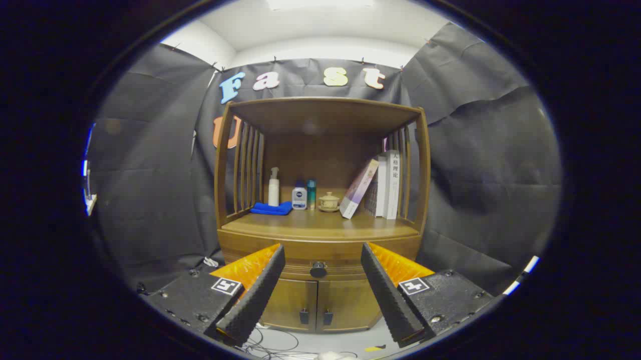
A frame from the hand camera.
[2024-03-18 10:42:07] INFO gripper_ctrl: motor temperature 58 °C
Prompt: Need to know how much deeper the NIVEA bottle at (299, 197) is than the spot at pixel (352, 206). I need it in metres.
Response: 0.138 metres.

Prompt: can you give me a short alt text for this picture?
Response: a robot gripper faces a wooden cabinet holding bottles, a small pot and some books, with colorful letters hung on the dark curtain behind it.

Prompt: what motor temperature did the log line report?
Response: it reported a motor temperature of 58 °c.

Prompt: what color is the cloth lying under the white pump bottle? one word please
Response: blue

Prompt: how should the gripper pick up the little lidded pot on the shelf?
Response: grip it gently around the body and keep it level so the lid doesn't slide off.

